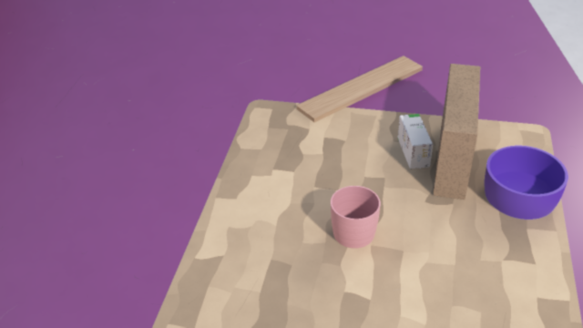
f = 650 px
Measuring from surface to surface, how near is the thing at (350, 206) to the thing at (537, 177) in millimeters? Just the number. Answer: 116
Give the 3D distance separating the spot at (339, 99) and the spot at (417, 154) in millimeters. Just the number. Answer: 144
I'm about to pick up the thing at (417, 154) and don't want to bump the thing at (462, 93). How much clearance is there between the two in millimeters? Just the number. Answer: 7
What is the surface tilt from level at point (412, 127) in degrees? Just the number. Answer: 0
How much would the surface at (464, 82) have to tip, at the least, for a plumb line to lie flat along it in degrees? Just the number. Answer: 90
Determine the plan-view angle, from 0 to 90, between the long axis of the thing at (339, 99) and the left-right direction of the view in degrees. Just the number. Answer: 37
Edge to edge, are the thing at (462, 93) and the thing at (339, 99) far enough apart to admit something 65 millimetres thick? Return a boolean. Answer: True
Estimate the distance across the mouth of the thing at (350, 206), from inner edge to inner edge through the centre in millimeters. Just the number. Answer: 43
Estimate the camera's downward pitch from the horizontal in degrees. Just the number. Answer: 40
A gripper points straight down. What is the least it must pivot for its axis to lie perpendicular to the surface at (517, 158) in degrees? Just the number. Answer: 87
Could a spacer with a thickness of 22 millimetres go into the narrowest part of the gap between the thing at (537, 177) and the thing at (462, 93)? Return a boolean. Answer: False
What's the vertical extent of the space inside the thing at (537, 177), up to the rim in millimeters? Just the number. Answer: 31
